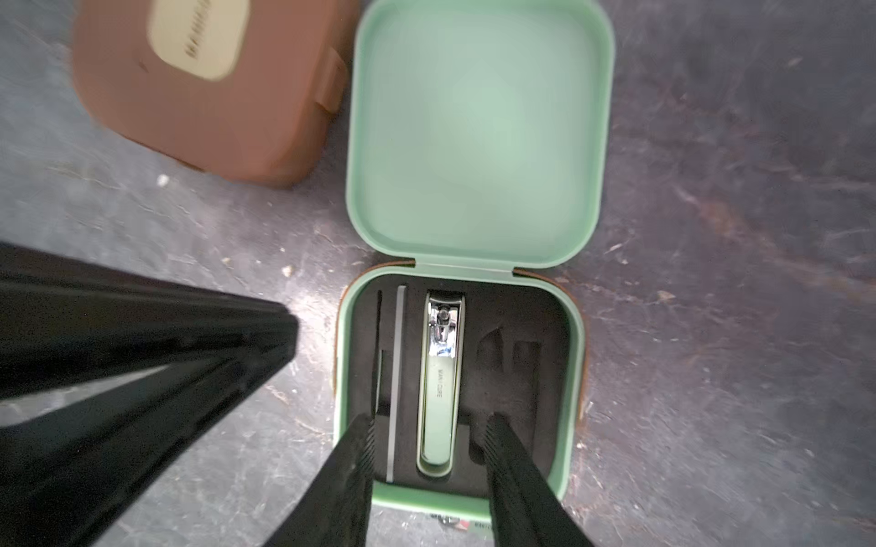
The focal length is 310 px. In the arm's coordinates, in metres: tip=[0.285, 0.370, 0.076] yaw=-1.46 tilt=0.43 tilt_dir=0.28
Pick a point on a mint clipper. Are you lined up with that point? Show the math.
Mint clipper: pixel (440, 379)
Going straight down, the gripper lands at: (441, 373)
Offset right in the image ≈ 0.000 m
Offset up in the image ≈ -0.002 m
Image right, in the arm's axes = (cos(yaw), sin(yaw)) = (cos(-1.46), sin(-1.46)) = (0.111, -0.994)
Image up, in the arm's axes = (-sin(yaw), cos(yaw)) = (0.994, 0.111)
Move = offset right * image right + offset up * image up = 0.000 * (0.111, -0.994) + (-0.002) * (0.994, 0.111) = (-0.002, 0.000) m
Goal = tip + move = (0.285, 0.370) + (-0.002, 0.000) = (0.283, 0.370) m
Distance to move = sqrt((-0.002)^2 + 0.000^2) = 0.002 m
Lined up (within 0.02 m)? 0.002 < 0.02, so yes
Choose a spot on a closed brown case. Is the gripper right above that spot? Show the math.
Closed brown case: pixel (213, 86)
Going straight down, the gripper lands at: (441, 373)
Offset right in the image ≈ -0.093 m
Offset up in the image ≈ 0.118 m
Image right, in the arm's axes = (cos(yaw), sin(yaw)) = (cos(-1.46), sin(-1.46)) = (0.111, -0.994)
Image up, in the arm's axes = (-sin(yaw), cos(yaw)) = (0.994, 0.111)
Move = offset right * image right + offset up * image up = -0.093 * (0.111, -0.994) + 0.118 * (0.994, 0.111) = (0.107, 0.106) m
Goal = tip + move = (0.285, 0.370) + (0.107, 0.106) = (0.392, 0.476) m
Distance to move = sqrt(0.107^2 + 0.106^2) = 0.151 m
Lined up (within 0.02 m)? 0.151 >= 0.02, so no
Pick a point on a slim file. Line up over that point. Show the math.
Slim file: pixel (397, 379)
Going straight down, the gripper lands at: (441, 373)
Offset right in the image ≈ -0.021 m
Offset up in the image ≈ -0.003 m
Image right, in the arm's axes = (cos(yaw), sin(yaw)) = (cos(-1.46), sin(-1.46)) = (0.111, -0.994)
Image up, in the arm's axes = (-sin(yaw), cos(yaw)) = (0.994, 0.111)
Move = offset right * image right + offset up * image up = -0.021 * (0.111, -0.994) + (-0.003) * (0.994, 0.111) = (-0.005, 0.021) m
Goal = tip + move = (0.285, 0.370) + (-0.005, 0.021) = (0.280, 0.391) m
Distance to move = sqrt((-0.005)^2 + 0.021^2) = 0.022 m
Already lined up (within 0.02 m)? 0.022 >= 0.02, so no
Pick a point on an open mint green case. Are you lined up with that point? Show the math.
Open mint green case: pixel (571, 379)
Going straight down, the gripper lands at: (441, 373)
Offset right in the image ≈ 0.060 m
Offset up in the image ≈ 0.001 m
Image right, in the arm's axes = (cos(yaw), sin(yaw)) = (cos(-1.46), sin(-1.46)) = (0.111, -0.994)
Image up, in the arm's axes = (-sin(yaw), cos(yaw)) = (0.994, 0.111)
Move = offset right * image right + offset up * image up = 0.060 * (0.111, -0.994) + 0.001 * (0.994, 0.111) = (0.008, -0.060) m
Goal = tip + move = (0.285, 0.370) + (0.008, -0.060) = (0.293, 0.310) m
Distance to move = sqrt(0.008^2 + (-0.060)^2) = 0.061 m
Lined up (within 0.02 m)? 0.061 >= 0.02, so no
